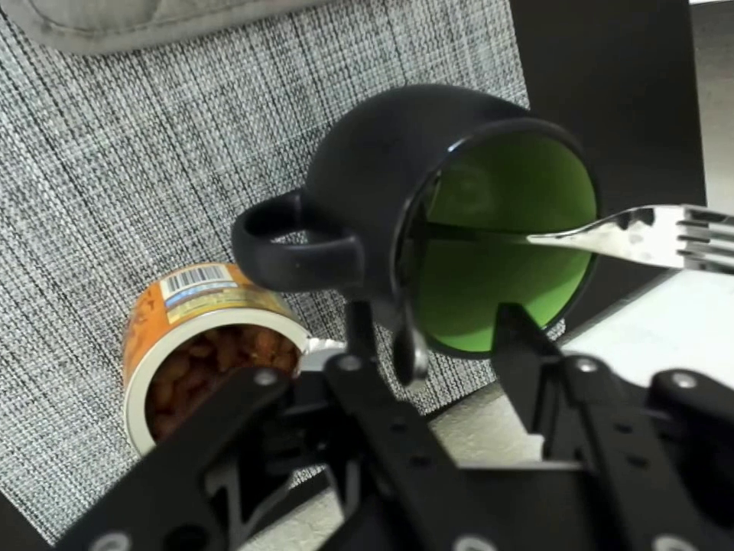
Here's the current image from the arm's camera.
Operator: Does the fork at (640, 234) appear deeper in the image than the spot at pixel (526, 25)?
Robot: No.
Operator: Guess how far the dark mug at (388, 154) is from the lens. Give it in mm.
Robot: 190 mm.
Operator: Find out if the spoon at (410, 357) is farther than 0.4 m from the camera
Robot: No.
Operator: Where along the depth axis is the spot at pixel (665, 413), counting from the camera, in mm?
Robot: 121 mm.
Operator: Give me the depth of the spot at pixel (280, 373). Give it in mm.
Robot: 122 mm.
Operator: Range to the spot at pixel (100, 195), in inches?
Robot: 9.3 in.
